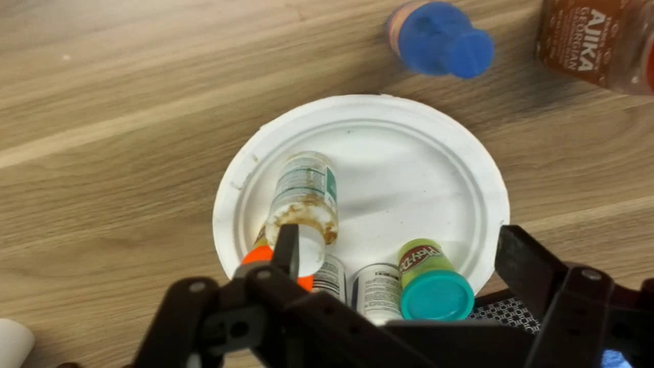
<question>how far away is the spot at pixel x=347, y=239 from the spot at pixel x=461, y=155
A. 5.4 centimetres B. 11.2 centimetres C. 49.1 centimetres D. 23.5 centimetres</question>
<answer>B</answer>
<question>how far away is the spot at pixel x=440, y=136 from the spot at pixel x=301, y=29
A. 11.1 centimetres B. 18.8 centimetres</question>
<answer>A</answer>
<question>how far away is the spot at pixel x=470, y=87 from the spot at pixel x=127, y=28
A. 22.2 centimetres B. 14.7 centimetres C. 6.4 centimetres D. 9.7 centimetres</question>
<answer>A</answer>
